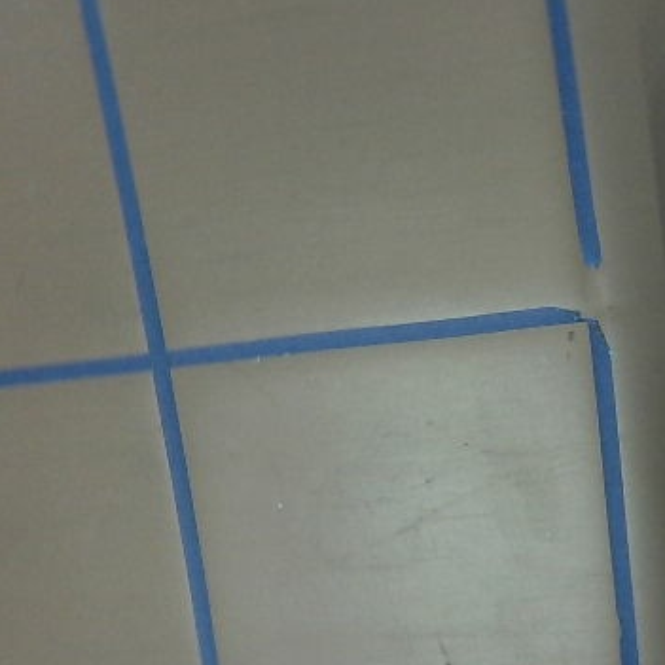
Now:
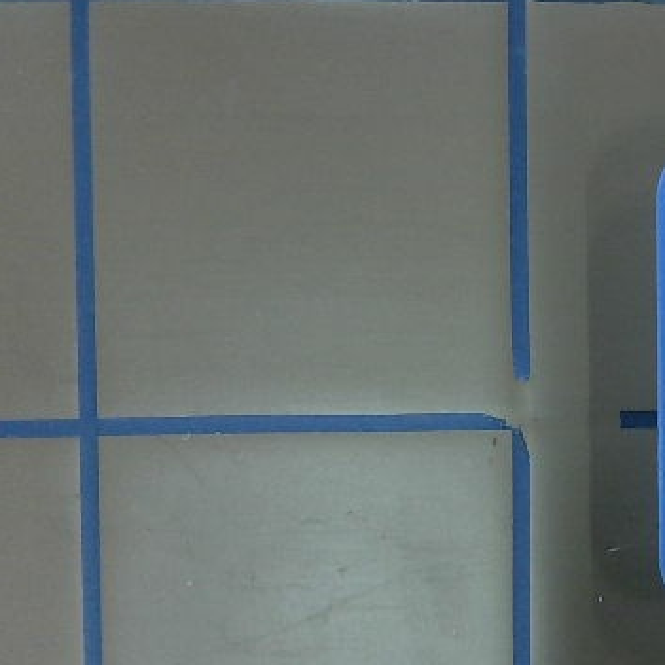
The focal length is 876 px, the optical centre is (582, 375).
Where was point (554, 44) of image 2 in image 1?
out of view
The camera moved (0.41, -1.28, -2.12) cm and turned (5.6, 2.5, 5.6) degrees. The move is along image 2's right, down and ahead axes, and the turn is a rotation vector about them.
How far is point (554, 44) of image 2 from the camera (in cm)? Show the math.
In image 1: out of view, so can't triangulate
Depth ≈ 49.4 cm
